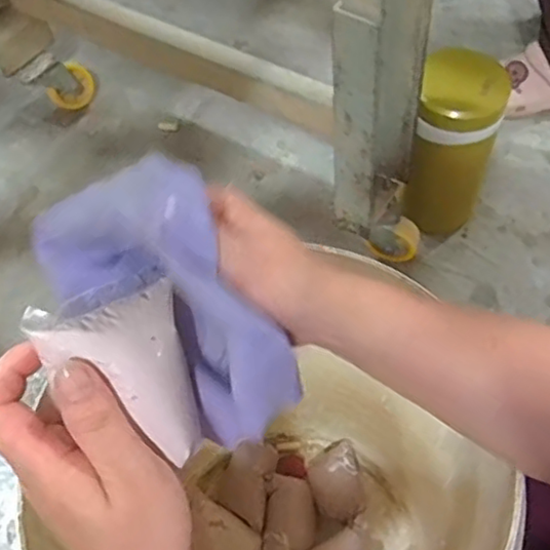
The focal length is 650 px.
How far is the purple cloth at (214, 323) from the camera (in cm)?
30.6
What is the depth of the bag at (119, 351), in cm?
29.9
